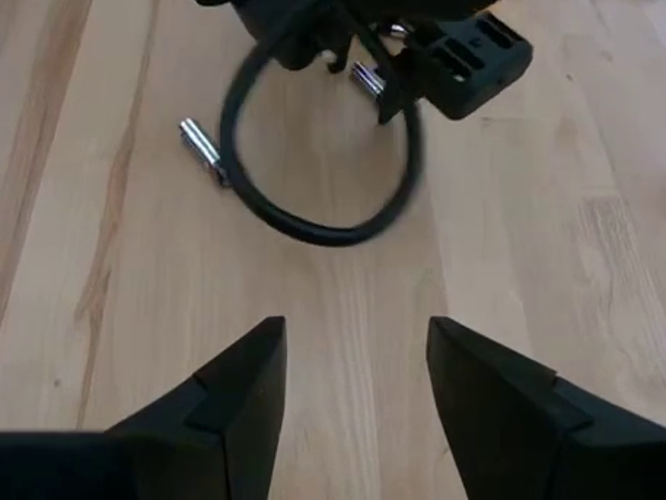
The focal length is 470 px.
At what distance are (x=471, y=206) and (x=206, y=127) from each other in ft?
0.586

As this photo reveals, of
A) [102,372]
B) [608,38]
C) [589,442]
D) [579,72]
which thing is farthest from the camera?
[608,38]

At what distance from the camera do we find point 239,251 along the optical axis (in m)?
0.267

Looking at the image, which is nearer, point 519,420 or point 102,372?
point 519,420

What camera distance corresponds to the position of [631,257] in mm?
312

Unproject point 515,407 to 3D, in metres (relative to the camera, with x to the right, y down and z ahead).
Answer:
(0.026, 0.023, 0.069)

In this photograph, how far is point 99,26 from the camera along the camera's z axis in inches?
12.81

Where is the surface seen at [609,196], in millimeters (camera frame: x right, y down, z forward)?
(192, -37, 333)

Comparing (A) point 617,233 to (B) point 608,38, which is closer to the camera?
(A) point 617,233

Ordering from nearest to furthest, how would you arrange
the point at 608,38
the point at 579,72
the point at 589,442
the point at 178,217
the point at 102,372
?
1. the point at 589,442
2. the point at 102,372
3. the point at 178,217
4. the point at 579,72
5. the point at 608,38

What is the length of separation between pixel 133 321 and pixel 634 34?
0.472 meters

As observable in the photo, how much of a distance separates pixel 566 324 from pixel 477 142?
5.34 inches

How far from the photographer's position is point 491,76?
0.238 metres

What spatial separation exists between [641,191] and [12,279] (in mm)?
403

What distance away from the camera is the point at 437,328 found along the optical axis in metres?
0.102

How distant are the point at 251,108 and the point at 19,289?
17.6cm

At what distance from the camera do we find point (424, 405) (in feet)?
0.807

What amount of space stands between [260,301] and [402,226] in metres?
0.100

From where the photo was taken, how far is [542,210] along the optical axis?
317 mm

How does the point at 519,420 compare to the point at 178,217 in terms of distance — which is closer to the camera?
the point at 519,420

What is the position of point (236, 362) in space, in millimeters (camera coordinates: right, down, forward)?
(-16, 19, 79)

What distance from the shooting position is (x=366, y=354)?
0.253 metres

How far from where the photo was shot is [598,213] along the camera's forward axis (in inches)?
12.76
